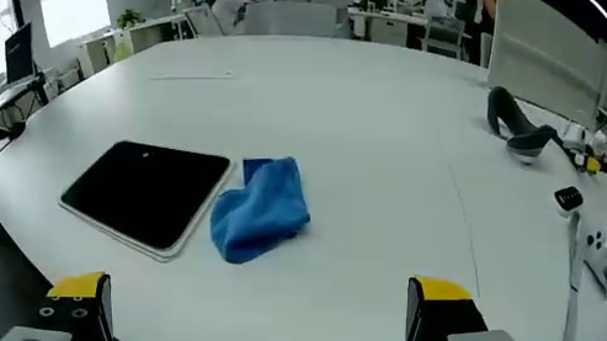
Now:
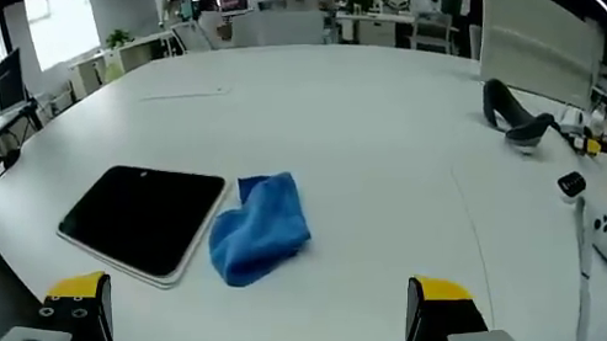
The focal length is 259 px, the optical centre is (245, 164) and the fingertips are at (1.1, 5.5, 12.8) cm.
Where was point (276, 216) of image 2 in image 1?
[277, 197]
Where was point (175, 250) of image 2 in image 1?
[176, 225]
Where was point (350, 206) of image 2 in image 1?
[350, 194]
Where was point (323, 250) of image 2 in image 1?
[322, 234]
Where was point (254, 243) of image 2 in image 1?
[254, 222]
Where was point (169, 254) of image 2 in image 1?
[170, 228]
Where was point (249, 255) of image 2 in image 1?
[249, 233]
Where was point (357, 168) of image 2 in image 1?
[359, 158]
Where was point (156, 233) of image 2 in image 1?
[159, 207]
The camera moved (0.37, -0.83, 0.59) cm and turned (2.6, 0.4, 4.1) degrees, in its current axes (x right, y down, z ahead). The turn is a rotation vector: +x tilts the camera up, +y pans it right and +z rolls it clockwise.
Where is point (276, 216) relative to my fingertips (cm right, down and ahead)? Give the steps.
Match in image 1: (277, 197)
Lens distortion: small
With the camera's turn undone = (277, 197) rotated by (-2.6, -0.4, -4.1) degrees = (278, 207)
Shift in y = 207 - 216 = -9 px, too small to triangulate
Depth ≈ 25.5 cm
Right of the camera = (x - centre x) · depth / focal length = (276 - 245) · 25.5 / 259 = 3.1 cm
Down from the camera = (y - centre y) · depth / focal length = (216 - 164) · 25.5 / 259 = 5.1 cm
From the fingertips = (right, down, depth) - fingertips = (3.1, 5.1, 25.5) - (1.1, 5.5, 12.8) = (2.0, -0.4, 12.7) cm
Would closing now pinch that exact spot? no
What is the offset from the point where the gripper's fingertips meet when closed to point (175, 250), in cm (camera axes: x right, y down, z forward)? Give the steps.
Match in image 1: (176, 225)
Lens distortion: small
With the camera's turn undone = (176, 225) rotated by (-2.6, -0.4, -4.1) degrees = (178, 243)
Shift in y = 243 - 250 = -7 px, too small to triangulate
Depth ≈ 25.1 cm
Right of the camera ≈ -7.3 cm
Down from the camera ≈ 9.0 cm
From the fingertips = (right, down, depth) - fingertips = (-7.3, 9.0, 25.1) - (1.1, 5.5, 12.8) = (-8.4, 3.5, 12.3) cm
Would closing now pinch that exact spot? no
